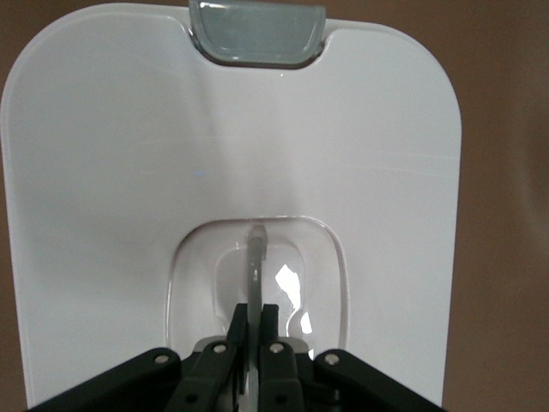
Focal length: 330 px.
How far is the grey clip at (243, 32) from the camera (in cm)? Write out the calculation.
Physical size ≈ 5.8 cm
Opposite edges: (192, 29), (321, 38)
Apparent size = √((321 - 192)² + (38 - 29)²) = 129 px
Distance from the camera = focal length · physical size / apparent size = 330 · 5.8 / 129 = 14.8 cm
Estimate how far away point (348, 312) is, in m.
0.18
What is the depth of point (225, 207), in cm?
16.4
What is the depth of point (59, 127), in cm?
14.8
